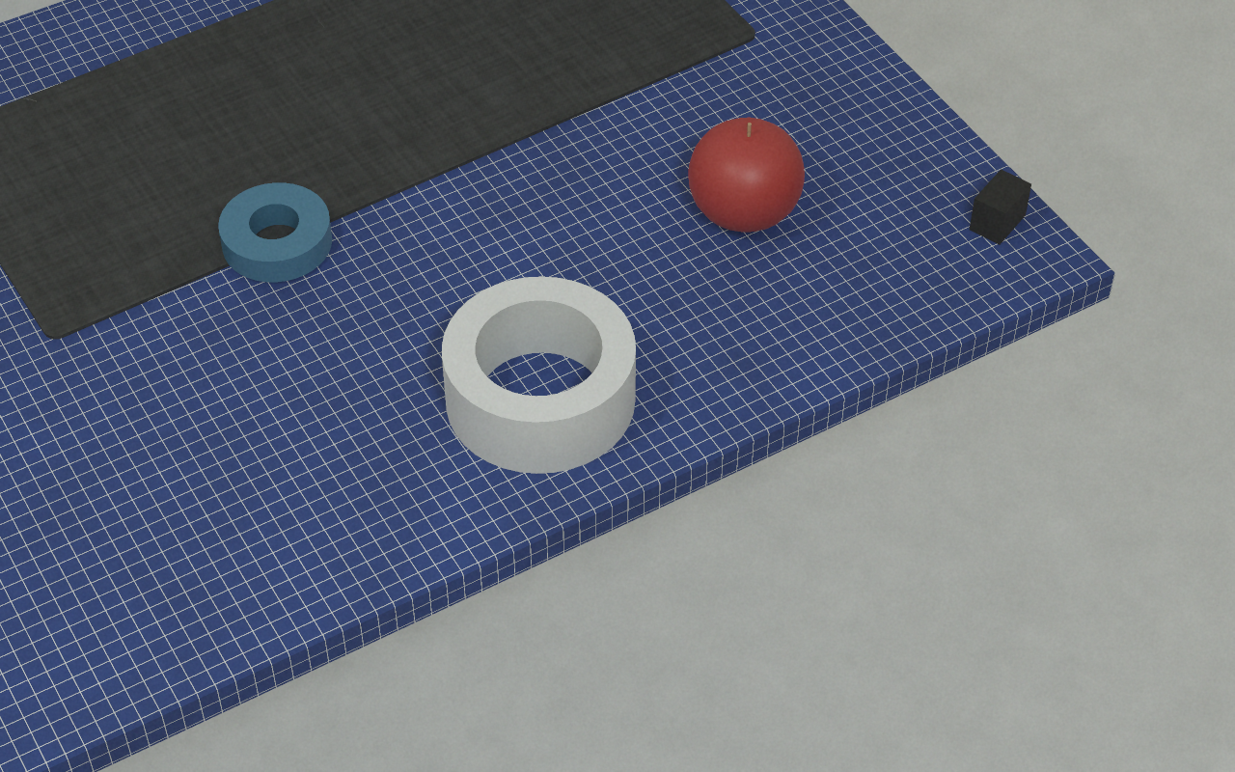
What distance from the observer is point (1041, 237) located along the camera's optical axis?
1519mm

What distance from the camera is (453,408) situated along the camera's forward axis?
4.565 ft

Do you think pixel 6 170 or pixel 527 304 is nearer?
pixel 527 304

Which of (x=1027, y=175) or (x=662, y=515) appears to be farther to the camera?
(x=1027, y=175)

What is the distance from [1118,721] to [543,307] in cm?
96.5

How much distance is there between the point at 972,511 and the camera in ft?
7.603

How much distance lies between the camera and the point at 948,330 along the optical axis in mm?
1466

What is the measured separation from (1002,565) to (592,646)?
410 millimetres

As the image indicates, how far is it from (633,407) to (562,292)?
0.082 metres

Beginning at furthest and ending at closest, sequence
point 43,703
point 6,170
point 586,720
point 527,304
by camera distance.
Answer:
1. point 586,720
2. point 6,170
3. point 527,304
4. point 43,703

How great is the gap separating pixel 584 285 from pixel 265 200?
9.09 inches

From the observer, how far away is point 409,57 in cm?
162.8

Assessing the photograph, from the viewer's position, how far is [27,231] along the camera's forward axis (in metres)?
1.517

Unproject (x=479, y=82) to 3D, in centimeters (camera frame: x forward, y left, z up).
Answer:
(161.1, 9.6, 20.9)

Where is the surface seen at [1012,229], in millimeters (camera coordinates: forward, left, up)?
(1522, -258, 102)

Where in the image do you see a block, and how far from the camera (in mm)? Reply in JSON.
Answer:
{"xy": [1000, 206], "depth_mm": 1497}

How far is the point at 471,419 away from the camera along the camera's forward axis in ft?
4.517

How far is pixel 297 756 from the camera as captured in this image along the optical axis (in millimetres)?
2133
